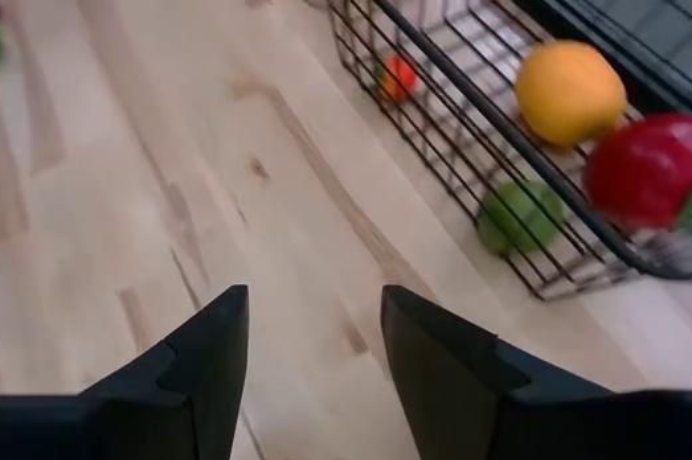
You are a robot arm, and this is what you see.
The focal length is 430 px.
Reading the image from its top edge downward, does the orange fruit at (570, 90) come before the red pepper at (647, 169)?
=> yes
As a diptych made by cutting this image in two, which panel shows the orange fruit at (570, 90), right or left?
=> right
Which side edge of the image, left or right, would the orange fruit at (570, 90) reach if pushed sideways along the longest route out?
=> left
